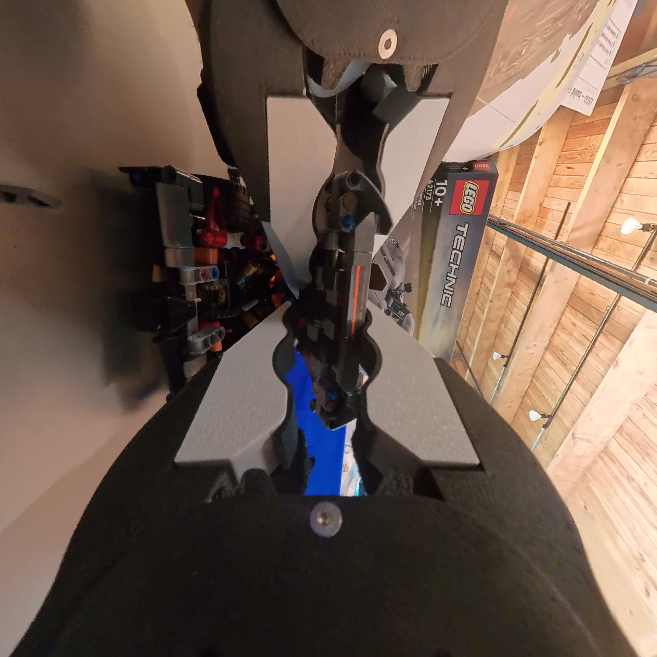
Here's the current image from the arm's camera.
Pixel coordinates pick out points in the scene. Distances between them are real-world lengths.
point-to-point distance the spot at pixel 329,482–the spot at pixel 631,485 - 11.5 ft
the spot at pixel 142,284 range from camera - 0.5 ft
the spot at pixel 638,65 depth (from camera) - 6.9 ft
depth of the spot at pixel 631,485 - 7.6 ft
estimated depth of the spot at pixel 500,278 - 14.5 ft
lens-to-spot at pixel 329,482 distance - 0.8 ft
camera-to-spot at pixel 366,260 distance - 0.4 ft
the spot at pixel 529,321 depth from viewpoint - 11.3 ft
